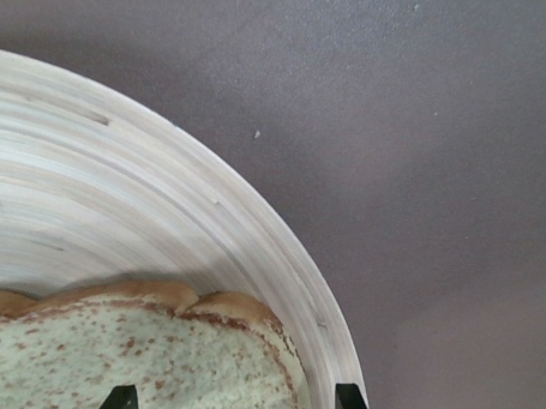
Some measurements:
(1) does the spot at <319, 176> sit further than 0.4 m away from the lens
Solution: no
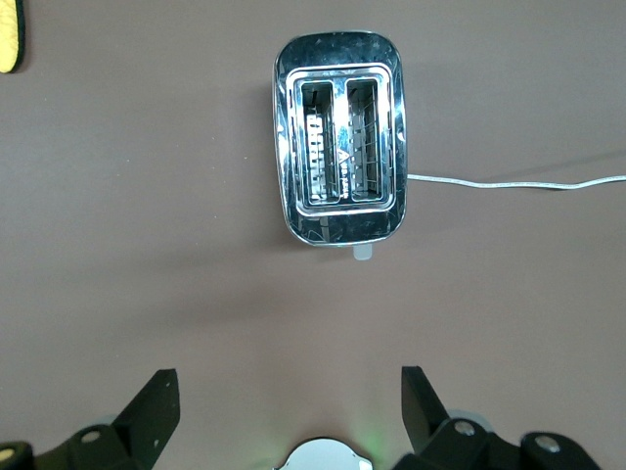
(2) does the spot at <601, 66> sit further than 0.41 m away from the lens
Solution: yes
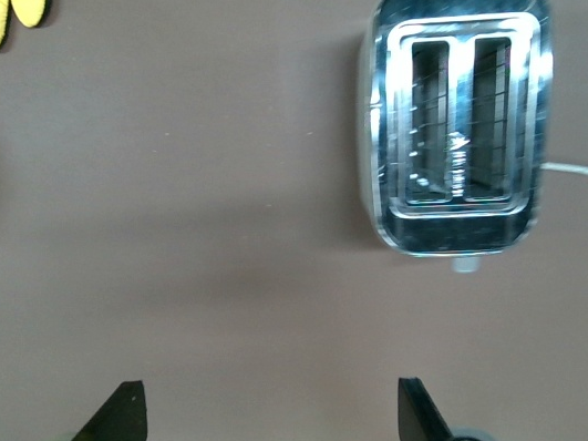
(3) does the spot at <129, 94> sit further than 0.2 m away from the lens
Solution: yes
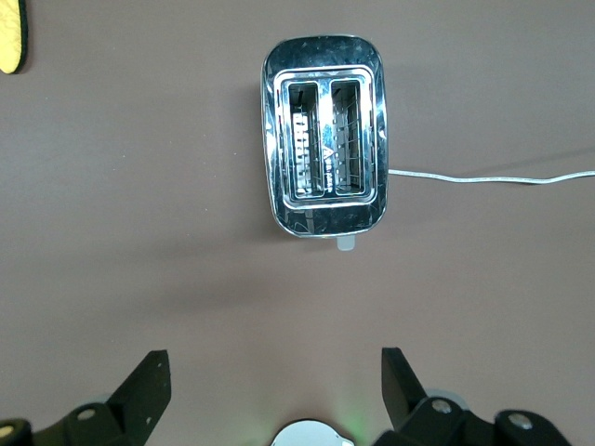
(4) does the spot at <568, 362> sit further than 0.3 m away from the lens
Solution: yes
